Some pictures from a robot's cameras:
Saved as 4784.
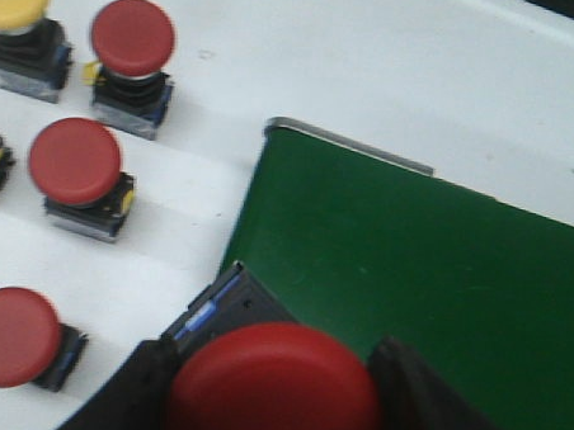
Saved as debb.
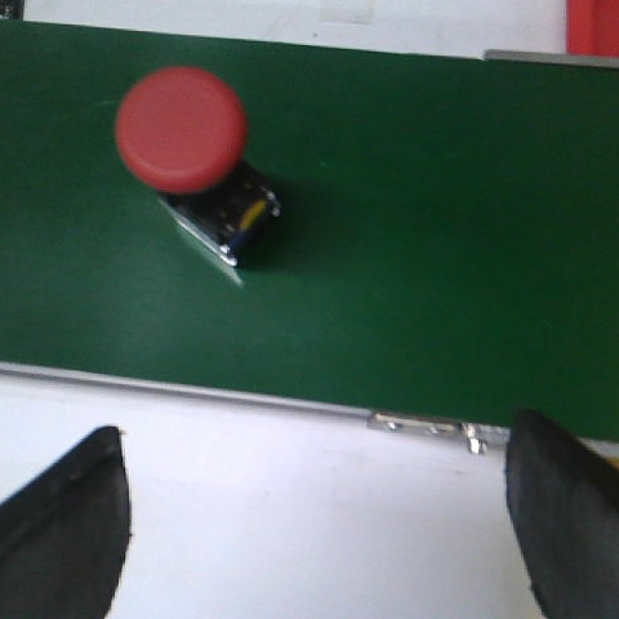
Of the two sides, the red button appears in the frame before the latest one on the left.
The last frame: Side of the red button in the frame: left.
